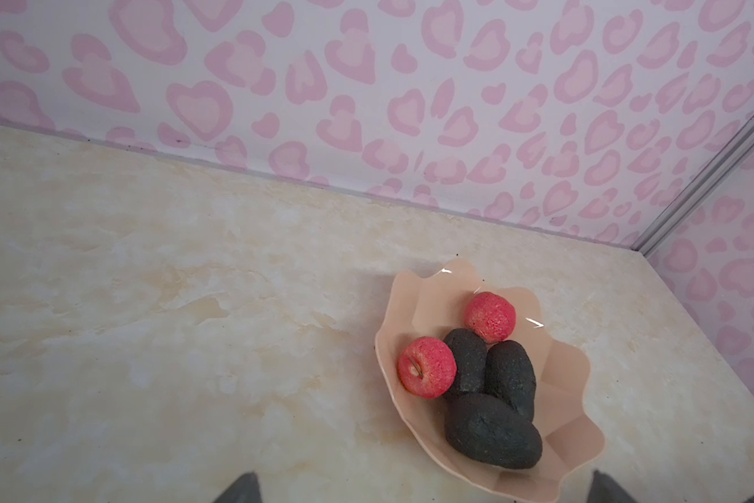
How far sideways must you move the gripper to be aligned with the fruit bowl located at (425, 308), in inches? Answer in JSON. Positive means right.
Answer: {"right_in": 0.4}
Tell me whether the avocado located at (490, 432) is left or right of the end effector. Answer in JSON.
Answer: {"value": "right"}
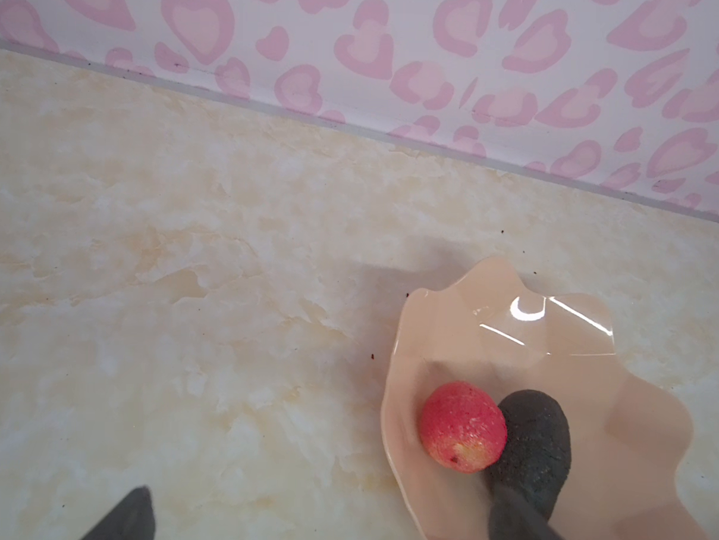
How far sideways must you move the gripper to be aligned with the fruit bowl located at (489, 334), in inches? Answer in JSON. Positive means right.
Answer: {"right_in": 6.0}
